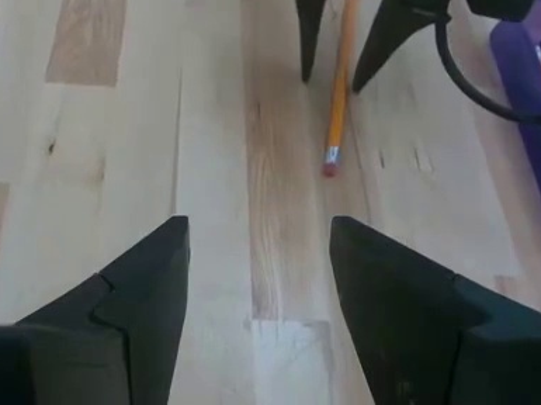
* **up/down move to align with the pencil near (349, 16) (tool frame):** 32 mm up
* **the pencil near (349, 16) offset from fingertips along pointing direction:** 293 mm
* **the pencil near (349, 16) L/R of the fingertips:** Right
